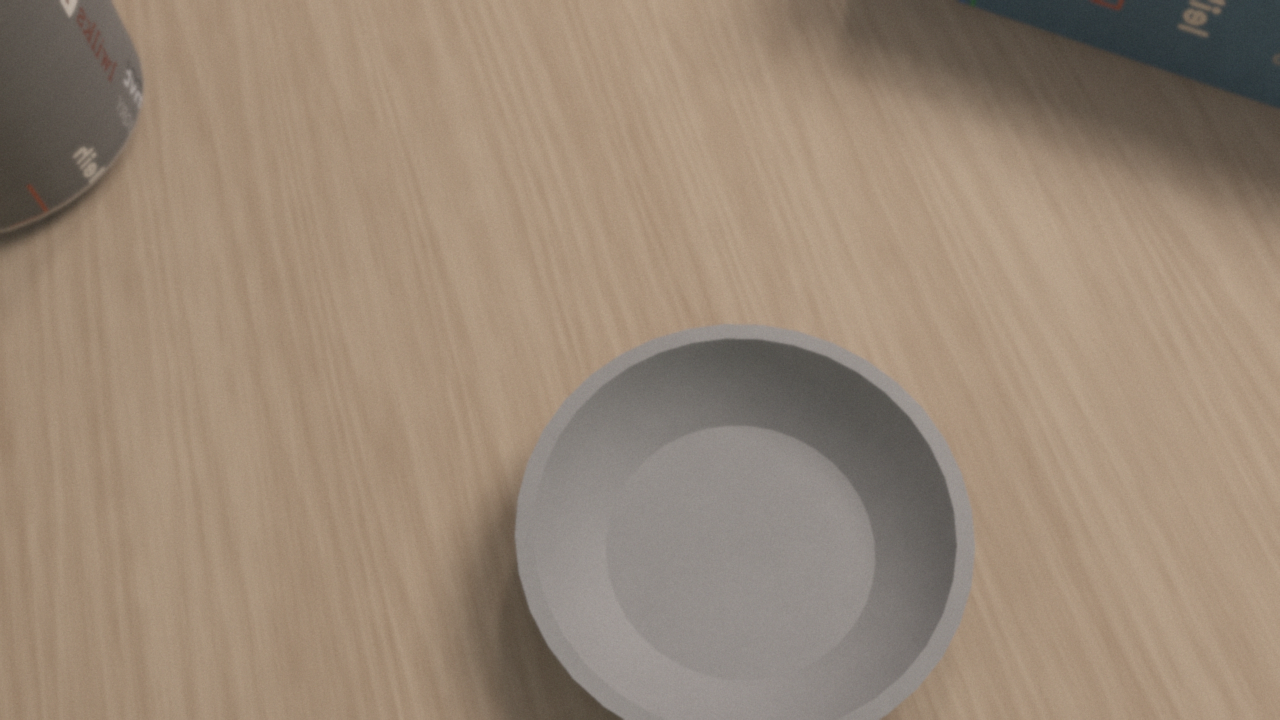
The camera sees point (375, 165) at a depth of 28.0 centimetres.
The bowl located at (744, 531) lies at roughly 23.6 centimetres from the camera.
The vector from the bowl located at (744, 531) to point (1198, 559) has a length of 8.0 centimetres.
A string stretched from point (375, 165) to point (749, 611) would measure 12.2 centimetres.
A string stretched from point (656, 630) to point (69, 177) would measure 14.8 centimetres.
